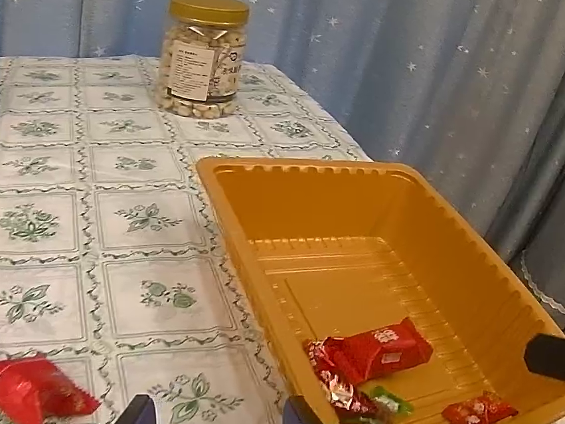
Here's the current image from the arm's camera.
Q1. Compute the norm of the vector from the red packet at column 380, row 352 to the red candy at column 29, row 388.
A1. 20.9 centimetres.

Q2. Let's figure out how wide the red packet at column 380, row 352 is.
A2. 3.1 centimetres.

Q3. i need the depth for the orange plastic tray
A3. 42.1 centimetres.

